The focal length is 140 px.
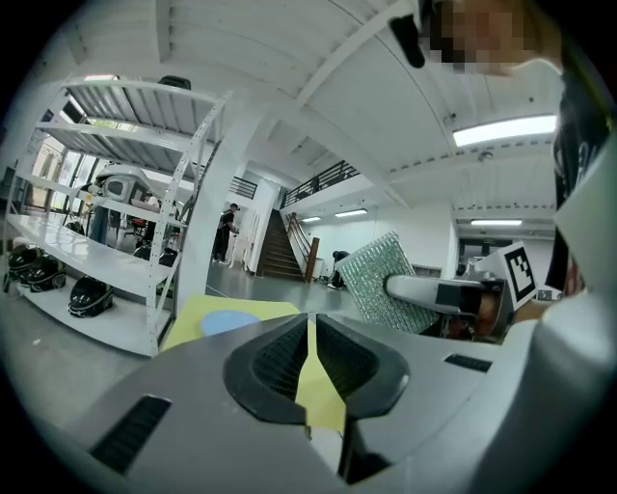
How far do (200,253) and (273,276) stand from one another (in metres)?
2.565

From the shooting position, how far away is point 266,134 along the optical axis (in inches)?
199.80

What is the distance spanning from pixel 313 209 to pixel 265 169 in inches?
139.91

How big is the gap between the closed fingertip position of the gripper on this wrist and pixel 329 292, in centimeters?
341.0

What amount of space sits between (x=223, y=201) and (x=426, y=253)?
3615 millimetres

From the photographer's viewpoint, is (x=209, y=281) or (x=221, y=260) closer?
(x=209, y=281)

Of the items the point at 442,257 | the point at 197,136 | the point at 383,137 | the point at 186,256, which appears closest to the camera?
the point at 197,136

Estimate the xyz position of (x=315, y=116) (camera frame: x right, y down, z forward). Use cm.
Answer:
(3.3, -172.9, 157.1)

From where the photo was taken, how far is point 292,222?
207.45 inches

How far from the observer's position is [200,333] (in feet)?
1.302

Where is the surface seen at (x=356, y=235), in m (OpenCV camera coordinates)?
(1.320, -0.293, 4.361)

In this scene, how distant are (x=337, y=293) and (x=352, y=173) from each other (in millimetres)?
3365

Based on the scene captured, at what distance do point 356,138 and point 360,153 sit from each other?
0.256 m

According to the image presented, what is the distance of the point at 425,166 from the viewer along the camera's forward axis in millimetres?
1839

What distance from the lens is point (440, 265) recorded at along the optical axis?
2380 mm

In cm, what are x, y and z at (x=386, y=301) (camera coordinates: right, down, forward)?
(8.0, 6.2, 14.5)

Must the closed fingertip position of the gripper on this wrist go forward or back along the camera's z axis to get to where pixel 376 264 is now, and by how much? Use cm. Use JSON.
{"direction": "forward", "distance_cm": 4.7}

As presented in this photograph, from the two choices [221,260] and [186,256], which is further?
[221,260]

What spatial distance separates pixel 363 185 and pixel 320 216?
8.749 ft

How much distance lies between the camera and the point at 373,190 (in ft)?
10.075

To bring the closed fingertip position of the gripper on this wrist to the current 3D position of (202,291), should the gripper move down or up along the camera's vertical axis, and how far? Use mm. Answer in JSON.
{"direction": "down", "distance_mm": 386}

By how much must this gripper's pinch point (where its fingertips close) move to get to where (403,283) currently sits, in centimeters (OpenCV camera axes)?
(8.1, -1.6, 1.8)

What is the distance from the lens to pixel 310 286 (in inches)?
140.41

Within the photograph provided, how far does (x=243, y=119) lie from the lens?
1101 millimetres

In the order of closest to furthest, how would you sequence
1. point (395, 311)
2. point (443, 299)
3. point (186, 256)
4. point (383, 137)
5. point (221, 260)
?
point (443, 299)
point (395, 311)
point (186, 256)
point (383, 137)
point (221, 260)

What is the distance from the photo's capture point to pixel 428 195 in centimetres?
261.3

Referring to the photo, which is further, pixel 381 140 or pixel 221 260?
pixel 221 260
